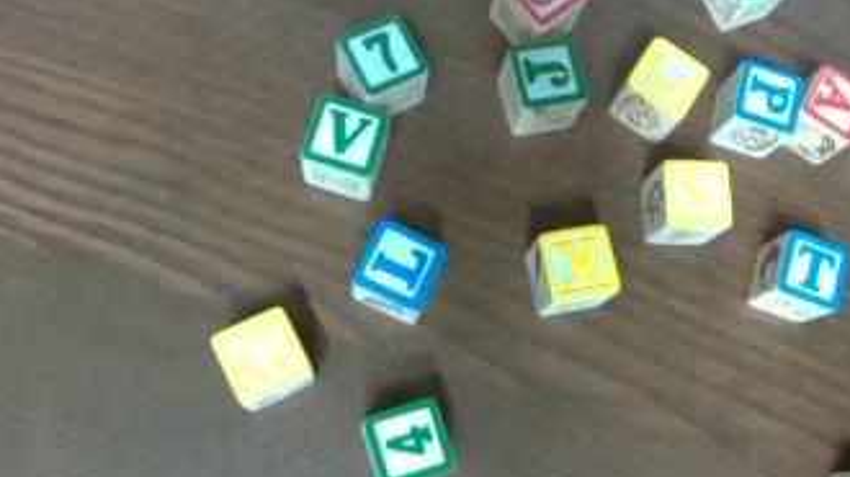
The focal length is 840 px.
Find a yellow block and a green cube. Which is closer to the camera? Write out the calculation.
Yellow block: pixel (670, 76), depth ≈ 37.3 cm
Green cube: pixel (405, 434), depth ≈ 32.8 cm
Depths: 32.8 < 37.3
Closer: green cube
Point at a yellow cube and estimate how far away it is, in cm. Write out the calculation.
Location: (258, 346)
Opposite edges: (243, 320), (283, 399)
Apparent size = sqrt((283 - 243)^2 + (399 - 320)^2) = 89 px
True size ≈ 3.4 cm
Depth = focal length * true size / apparent size = 840 * 3.4 / 89 = 32.1 cm
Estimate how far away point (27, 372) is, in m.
0.34
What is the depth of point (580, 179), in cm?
39.1
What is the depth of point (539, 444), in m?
0.37
